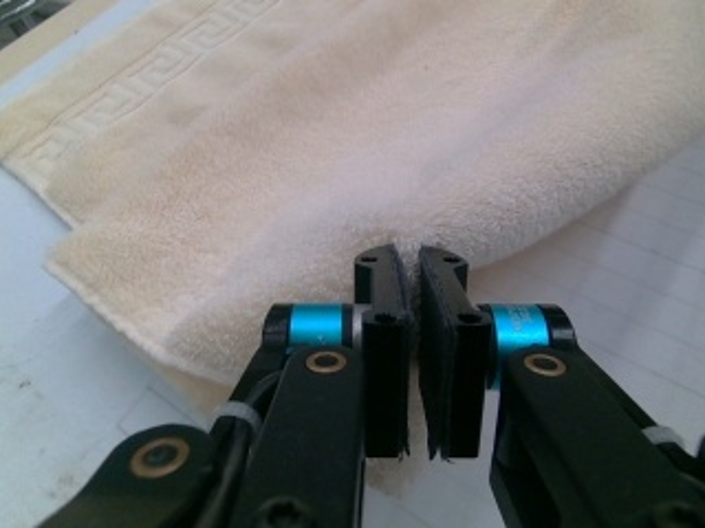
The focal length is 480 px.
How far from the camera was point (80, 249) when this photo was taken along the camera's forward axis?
0.672 feet

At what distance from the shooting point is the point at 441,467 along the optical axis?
0.603ft

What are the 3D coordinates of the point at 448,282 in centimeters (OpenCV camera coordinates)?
(1.9, 0.4, 9.5)

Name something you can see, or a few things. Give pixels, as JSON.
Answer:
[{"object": "towel", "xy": [388, 133]}]

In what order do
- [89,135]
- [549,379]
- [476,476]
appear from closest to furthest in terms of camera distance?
[549,379], [476,476], [89,135]

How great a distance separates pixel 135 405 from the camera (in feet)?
0.686

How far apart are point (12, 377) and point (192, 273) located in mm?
107

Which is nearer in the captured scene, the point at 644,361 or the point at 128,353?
the point at 644,361

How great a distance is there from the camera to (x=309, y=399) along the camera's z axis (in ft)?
0.210

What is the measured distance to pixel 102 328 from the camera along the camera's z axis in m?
0.232

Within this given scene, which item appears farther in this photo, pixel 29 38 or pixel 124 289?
pixel 29 38

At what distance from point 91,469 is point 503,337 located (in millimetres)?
190

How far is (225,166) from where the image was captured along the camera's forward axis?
0.233 meters

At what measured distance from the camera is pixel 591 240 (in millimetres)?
229

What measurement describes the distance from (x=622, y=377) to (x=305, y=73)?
209 millimetres

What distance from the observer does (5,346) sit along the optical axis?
0.232 meters

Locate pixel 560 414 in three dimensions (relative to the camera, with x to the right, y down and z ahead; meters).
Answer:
(0.027, 0.019, 0.061)

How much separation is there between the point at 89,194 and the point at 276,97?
125 millimetres
